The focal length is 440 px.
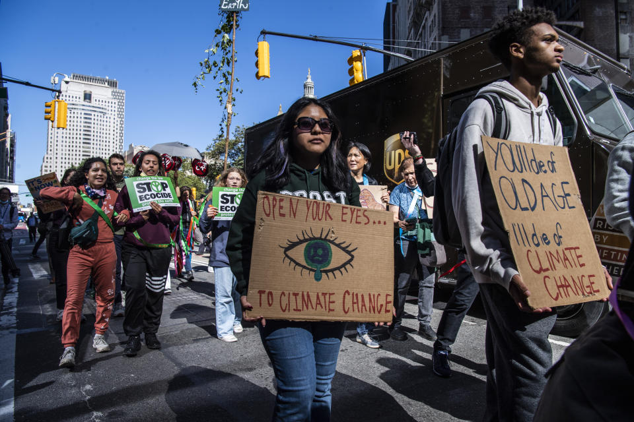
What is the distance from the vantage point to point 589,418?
3.21ft

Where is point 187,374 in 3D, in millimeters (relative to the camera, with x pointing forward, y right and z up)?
(3947, -1154, -1454)

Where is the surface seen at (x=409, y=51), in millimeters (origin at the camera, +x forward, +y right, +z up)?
(55969, 11701, 20196)

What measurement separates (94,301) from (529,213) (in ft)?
23.9

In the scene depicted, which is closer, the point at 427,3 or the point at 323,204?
the point at 323,204

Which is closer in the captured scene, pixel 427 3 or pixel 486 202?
pixel 486 202

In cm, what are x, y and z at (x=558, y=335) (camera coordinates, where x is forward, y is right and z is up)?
(493, 268, -138)

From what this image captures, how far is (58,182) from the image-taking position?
298 inches

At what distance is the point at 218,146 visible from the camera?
5050cm

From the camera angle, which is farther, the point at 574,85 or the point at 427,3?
the point at 427,3

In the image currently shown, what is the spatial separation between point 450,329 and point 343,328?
1.82 meters

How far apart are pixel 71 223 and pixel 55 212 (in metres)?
3.38

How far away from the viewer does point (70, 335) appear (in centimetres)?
423

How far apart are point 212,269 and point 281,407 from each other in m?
9.54

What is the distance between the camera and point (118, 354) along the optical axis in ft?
14.9

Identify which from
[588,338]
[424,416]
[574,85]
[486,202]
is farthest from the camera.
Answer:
[574,85]

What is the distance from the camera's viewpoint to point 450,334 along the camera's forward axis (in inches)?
147

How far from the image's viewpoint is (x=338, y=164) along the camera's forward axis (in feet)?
8.02

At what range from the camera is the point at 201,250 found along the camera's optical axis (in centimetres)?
1262

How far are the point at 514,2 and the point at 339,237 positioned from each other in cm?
4751

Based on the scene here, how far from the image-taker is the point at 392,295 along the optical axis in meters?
2.24

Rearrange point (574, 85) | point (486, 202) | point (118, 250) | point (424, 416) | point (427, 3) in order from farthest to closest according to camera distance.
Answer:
point (427, 3)
point (118, 250)
point (574, 85)
point (424, 416)
point (486, 202)

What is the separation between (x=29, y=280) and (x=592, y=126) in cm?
1141
